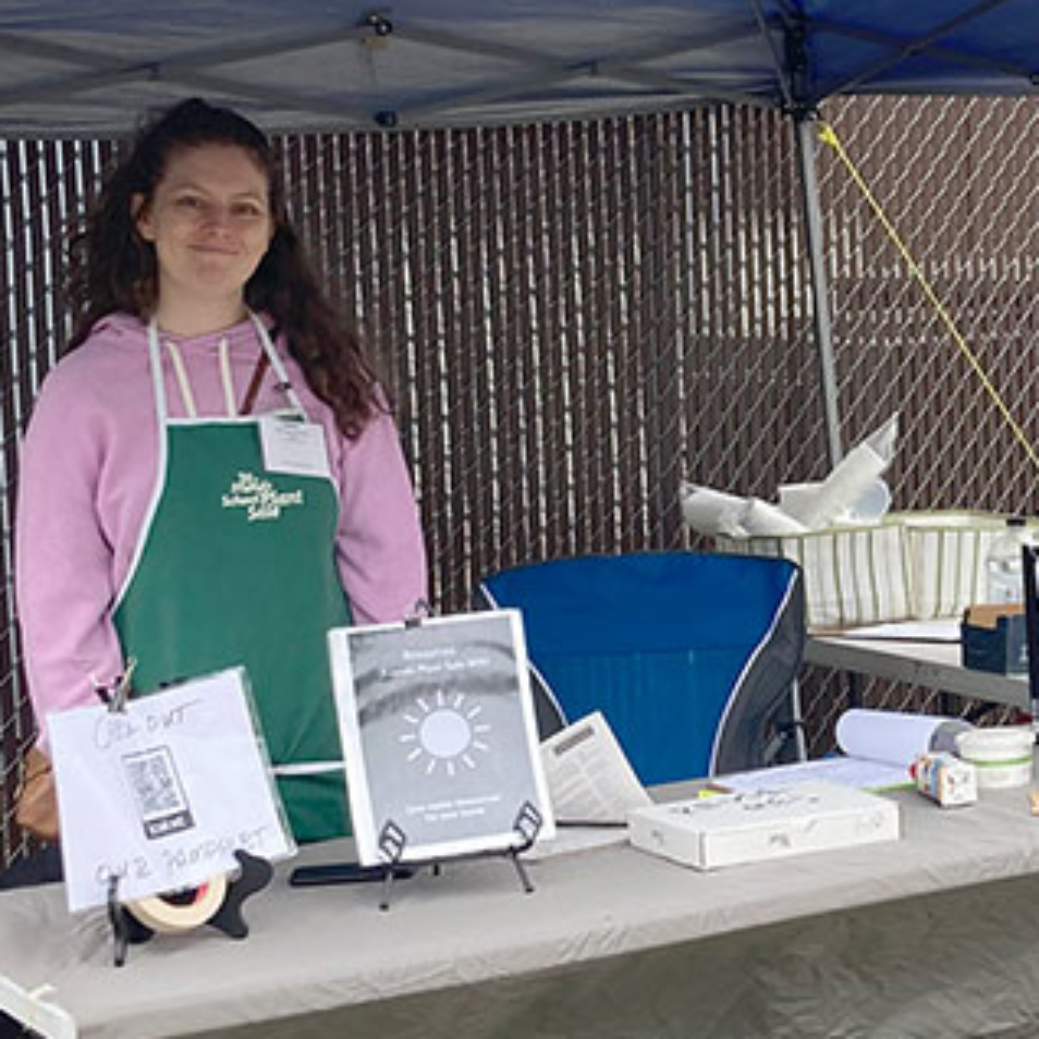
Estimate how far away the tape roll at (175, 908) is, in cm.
268.9
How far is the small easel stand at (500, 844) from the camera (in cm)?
284.4
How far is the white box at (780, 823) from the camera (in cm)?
311.9
